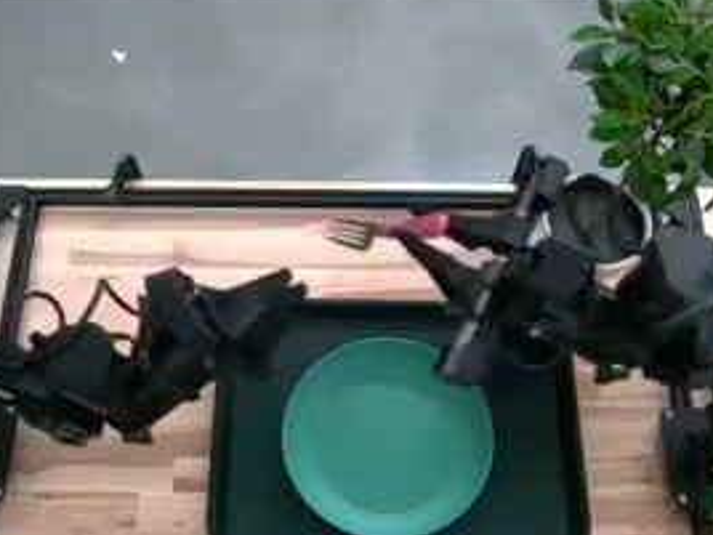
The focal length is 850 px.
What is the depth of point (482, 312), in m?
0.627
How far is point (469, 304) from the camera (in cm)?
60.2
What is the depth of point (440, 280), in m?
0.641
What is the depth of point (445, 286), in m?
0.642
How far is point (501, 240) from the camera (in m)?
0.605
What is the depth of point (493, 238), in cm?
60.9
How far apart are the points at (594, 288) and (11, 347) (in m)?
0.497
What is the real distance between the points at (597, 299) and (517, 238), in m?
0.073
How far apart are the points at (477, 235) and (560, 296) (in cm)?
8.8
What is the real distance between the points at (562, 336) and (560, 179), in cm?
12.4
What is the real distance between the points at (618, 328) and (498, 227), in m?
0.115
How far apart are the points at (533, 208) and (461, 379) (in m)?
0.145
